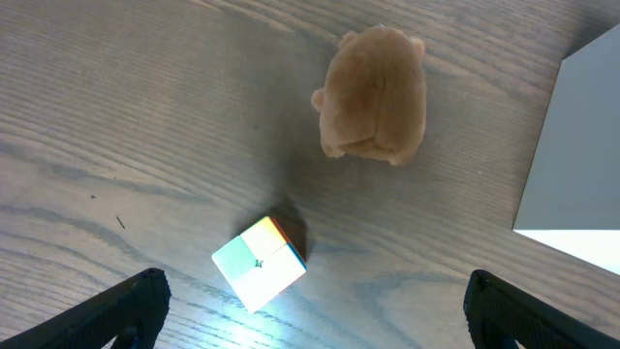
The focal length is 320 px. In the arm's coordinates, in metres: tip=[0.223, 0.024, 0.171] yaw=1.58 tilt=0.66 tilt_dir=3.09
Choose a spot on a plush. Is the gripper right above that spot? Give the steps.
Plush: pixel (375, 93)
Where the gripper would land: (301, 258)
Offset right in the picture ≈ 0.049 m
Offset up in the picture ≈ 0.115 m
Picture right, in the arm's axes = (cos(yaw), sin(yaw)) = (cos(1.58), sin(1.58)) = (-0.009, 1.000)
Picture up, in the arm's axes = (-sin(yaw), cos(yaw)) = (-1.000, -0.009)
Move = offset right × picture right + offset up × picture up = 0.049 × (-0.009, 1.000) + 0.115 × (-1.000, -0.009) = (-0.115, 0.048) m
New position = tip + move = (0.223, 0.024) + (-0.115, 0.048) = (0.108, 0.072) m
Length of the move = √((-0.115)² + 0.048²) = 0.125 m
Lined up (within 0.02 m)? 0.125 ≥ 0.02, so no
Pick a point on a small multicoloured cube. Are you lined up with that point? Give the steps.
Small multicoloured cube: pixel (260, 262)
Where the gripper would land: (301, 258)
Offset right in the picture ≈ -0.029 m
Offset up in the picture ≈ -0.003 m
Picture right, in the arm's axes = (cos(yaw), sin(yaw)) = (cos(1.58), sin(1.58)) = (-0.009, 1.000)
Picture up, in the arm's axes = (-sin(yaw), cos(yaw)) = (-1.000, -0.009)
Move = offset right × picture right + offset up × picture up = -0.029 × (-0.009, 1.000) + (-0.003) × (-1.000, -0.009) = (0.003, -0.029) m
New position = tip + move = (0.223, 0.024) + (0.003, -0.029) = (0.226, -0.005) m
Length of the move = √(0.003² + (-0.029)²) = 0.029 m
Lined up (within 0.02 m)? 0.029 ≥ 0.02, so no
